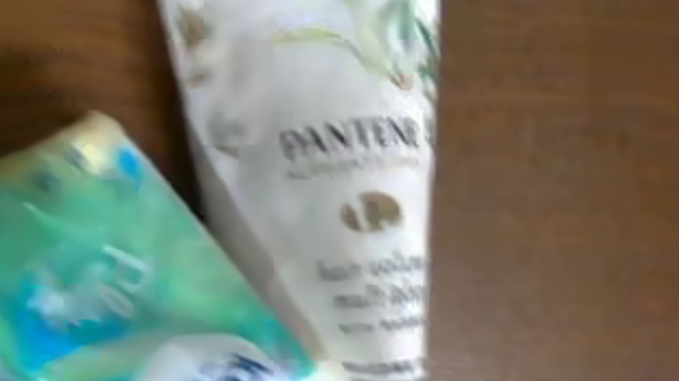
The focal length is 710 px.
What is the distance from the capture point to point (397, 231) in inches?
6.21

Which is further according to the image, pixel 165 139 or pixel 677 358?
pixel 677 358

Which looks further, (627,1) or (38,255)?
(627,1)

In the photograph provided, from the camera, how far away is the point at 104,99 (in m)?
0.164

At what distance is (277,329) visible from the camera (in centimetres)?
14.2

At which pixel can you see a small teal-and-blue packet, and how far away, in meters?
[99, 338], 0.121 meters

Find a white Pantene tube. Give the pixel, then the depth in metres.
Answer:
[331,204], 0.154 metres

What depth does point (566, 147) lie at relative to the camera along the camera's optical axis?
22.7cm

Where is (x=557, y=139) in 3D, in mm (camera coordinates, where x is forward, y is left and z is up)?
(226, -62, 15)

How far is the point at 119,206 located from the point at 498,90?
12.3cm

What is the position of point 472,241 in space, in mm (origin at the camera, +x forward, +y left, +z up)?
(215, -37, -15)

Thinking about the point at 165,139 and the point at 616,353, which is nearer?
the point at 165,139

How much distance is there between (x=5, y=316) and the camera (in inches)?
4.55

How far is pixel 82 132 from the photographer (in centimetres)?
13.5

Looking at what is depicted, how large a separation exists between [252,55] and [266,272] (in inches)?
1.94

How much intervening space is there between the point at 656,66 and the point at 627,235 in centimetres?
5.2

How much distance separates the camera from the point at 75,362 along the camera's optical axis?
118 millimetres

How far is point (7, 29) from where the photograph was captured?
0.153 meters
